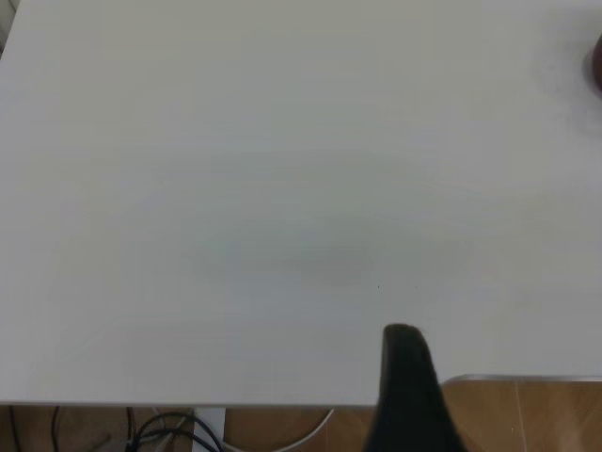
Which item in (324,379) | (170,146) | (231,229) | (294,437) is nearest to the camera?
(324,379)

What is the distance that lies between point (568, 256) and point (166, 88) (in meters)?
0.413

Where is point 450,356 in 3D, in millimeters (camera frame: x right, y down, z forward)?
(115, 99, 465)

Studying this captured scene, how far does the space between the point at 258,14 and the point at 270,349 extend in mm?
369

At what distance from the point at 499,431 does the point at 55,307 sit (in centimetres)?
94.2

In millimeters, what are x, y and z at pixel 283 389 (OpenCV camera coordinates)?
(-19, 124, 456)

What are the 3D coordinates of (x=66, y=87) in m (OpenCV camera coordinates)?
(-0.244, -0.148, 0.589)

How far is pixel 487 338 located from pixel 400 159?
0.183 m

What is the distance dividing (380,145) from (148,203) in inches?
8.86

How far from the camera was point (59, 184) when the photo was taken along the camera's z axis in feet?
1.771

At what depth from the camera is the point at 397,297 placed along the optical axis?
1.599 ft

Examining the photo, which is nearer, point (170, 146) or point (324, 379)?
point (324, 379)

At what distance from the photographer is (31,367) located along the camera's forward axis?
1.530 ft

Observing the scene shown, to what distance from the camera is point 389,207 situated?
52.5cm

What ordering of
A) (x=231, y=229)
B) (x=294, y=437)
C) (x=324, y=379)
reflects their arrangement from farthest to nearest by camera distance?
(x=294, y=437)
(x=231, y=229)
(x=324, y=379)

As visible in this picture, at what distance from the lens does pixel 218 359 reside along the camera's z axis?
0.467 meters

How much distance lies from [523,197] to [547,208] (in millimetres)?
23

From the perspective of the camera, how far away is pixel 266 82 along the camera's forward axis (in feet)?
1.932

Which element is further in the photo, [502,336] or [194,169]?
[194,169]

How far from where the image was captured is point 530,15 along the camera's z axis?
0.623 m

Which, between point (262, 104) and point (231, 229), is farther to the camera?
point (262, 104)

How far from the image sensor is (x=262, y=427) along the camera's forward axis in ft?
3.822

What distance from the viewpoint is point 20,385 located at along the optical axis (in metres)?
0.461
